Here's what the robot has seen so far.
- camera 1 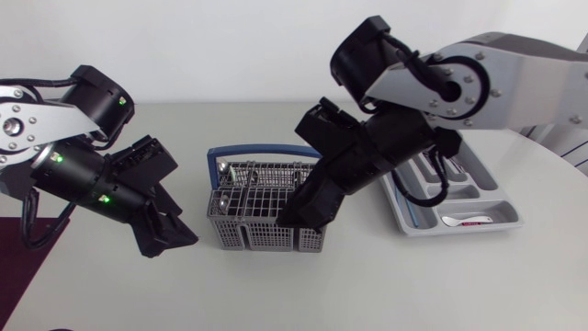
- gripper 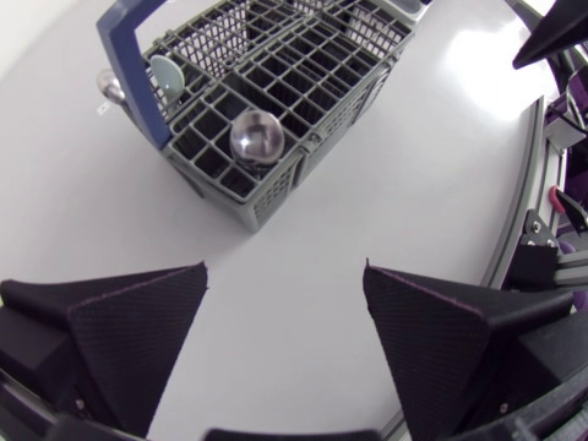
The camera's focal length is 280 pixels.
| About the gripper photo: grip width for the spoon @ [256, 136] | 2.9 centimetres. |
